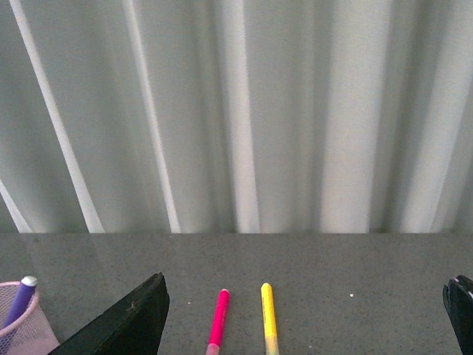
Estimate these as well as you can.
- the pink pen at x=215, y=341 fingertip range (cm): 35.8
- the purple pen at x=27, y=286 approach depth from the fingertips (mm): 187
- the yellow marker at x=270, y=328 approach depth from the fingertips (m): 0.225
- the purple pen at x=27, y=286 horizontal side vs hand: left
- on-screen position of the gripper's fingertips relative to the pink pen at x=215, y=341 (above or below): above
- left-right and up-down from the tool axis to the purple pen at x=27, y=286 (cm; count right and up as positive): [-26.5, -17.5]
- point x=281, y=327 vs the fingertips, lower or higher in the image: lower
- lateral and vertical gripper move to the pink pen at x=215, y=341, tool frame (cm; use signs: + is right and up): [-8.1, -28.2]
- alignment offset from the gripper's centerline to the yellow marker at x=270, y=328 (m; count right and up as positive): [-0.013, -0.281]
